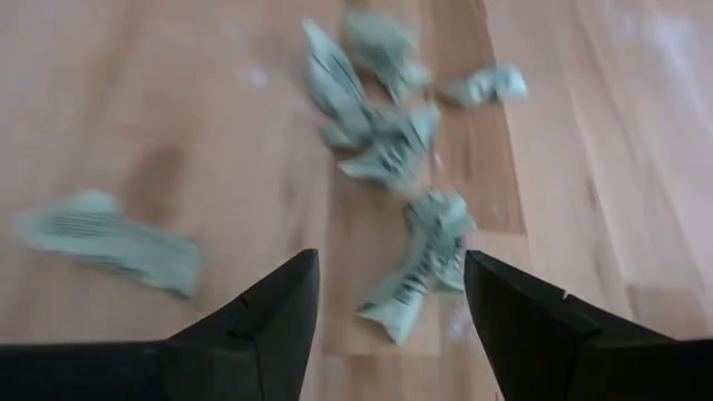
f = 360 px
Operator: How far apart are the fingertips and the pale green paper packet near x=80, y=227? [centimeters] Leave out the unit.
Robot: 10.6
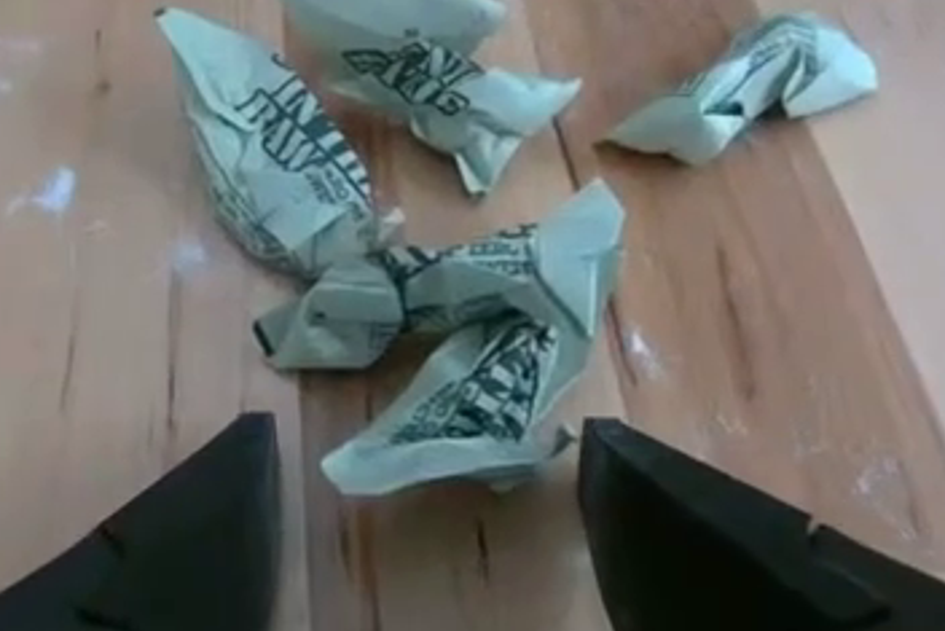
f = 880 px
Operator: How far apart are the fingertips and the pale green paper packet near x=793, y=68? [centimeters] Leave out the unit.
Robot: 9.0
